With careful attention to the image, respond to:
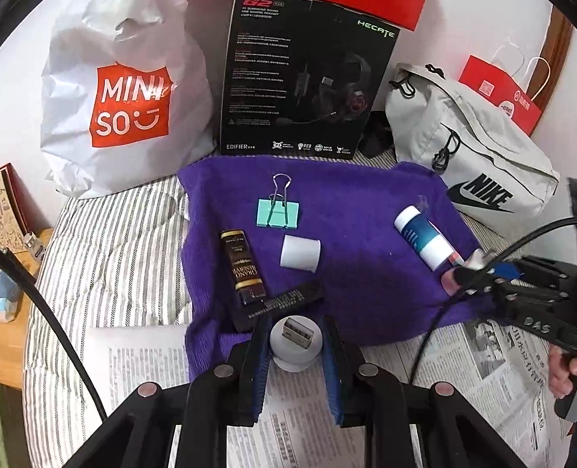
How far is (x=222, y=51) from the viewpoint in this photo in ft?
0.778

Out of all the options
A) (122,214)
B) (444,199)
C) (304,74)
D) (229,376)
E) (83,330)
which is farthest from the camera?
(444,199)

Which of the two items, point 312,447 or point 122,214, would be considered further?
point 122,214

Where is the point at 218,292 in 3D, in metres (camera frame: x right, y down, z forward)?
(-0.052, 0.042, 0.176)

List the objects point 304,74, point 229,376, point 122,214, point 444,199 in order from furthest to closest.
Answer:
point 444,199 > point 304,74 > point 122,214 > point 229,376

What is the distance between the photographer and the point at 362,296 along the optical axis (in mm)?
222

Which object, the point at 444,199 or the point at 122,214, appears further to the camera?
the point at 444,199

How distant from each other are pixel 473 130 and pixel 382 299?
0.305m

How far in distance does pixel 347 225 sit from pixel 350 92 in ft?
0.614

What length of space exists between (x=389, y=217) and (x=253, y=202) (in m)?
0.170

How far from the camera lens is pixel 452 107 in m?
0.274

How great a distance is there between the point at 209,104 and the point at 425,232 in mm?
297

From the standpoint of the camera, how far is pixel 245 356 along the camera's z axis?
0.085m

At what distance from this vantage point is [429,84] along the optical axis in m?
0.281

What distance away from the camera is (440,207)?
0.320 m

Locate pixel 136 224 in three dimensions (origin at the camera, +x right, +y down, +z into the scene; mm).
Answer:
(-166, -14, 242)

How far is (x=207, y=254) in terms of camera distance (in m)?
0.193

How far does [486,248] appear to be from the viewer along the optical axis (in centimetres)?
32.2

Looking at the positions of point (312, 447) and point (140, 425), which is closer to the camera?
point (140, 425)

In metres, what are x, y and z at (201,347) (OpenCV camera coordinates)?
(-0.052, 0.066, 0.132)

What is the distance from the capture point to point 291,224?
26.0cm

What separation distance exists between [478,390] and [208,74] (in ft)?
1.542

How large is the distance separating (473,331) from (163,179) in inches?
16.59
